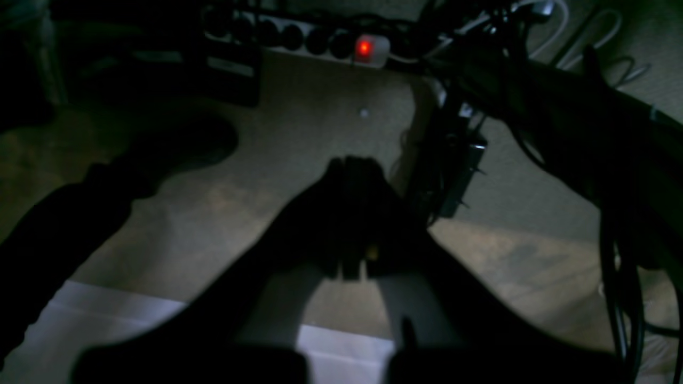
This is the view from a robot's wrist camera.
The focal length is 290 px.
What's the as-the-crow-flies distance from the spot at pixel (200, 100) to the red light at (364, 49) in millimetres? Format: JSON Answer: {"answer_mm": 369}
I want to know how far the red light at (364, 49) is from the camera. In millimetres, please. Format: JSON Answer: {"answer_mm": 476}
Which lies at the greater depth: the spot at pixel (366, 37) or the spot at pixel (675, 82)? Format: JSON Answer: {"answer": "spot at pixel (675, 82)"}
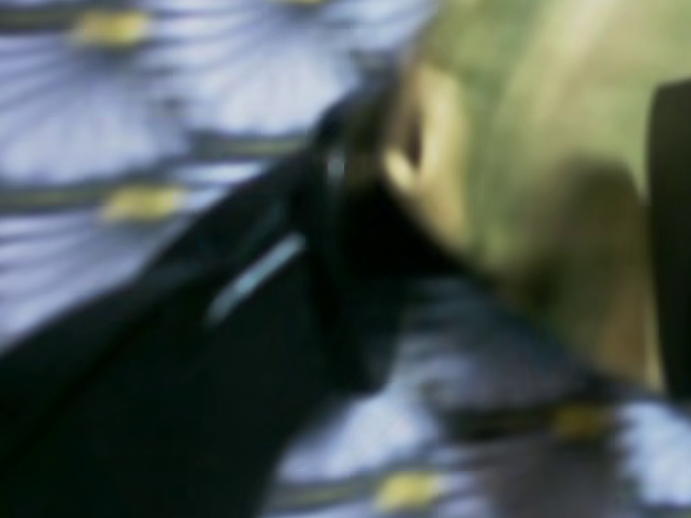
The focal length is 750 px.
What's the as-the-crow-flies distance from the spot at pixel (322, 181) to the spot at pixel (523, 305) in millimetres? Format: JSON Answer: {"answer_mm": 40}
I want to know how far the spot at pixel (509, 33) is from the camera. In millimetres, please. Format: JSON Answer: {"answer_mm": 111}
